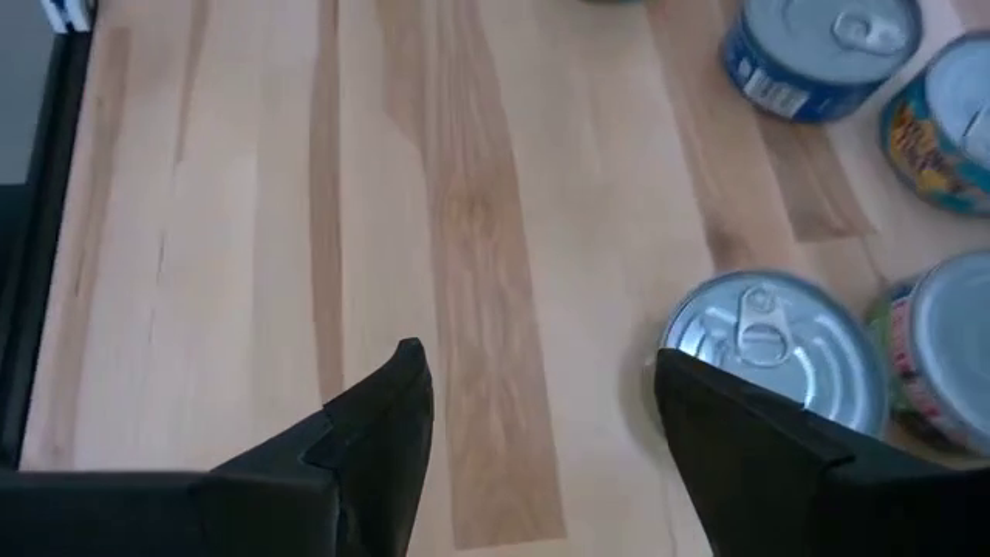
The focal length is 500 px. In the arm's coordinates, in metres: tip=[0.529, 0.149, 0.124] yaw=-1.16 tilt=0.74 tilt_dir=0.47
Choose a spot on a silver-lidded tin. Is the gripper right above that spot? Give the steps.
Silver-lidded tin: pixel (769, 347)
Spot straight below the gripper: (540, 423)
Error right in the picture ≈ 0.091 m
Error up in the picture ≈ 0.026 m
Picture right, in the arm's axes = (cos(yaw), sin(yaw)) = (cos(-1.16), sin(-1.16)) = (0.399, -0.917)
Picture up, in the arm's axes = (-sin(yaw), cos(yaw)) = (0.917, 0.399)
Move = error right × picture right + error up × picture up = 0.091 × (0.399, -0.917) + 0.026 × (0.917, 0.399) = (0.060, -0.073) m
Goal = tip + move = (0.529, 0.149) + (0.060, -0.073) = (0.589, 0.076) m
Distance to move = √(0.060² + (-0.073)²) = 0.094 m
Lined up (within 0.02 m)? 0.094 ≥ 0.02, so no
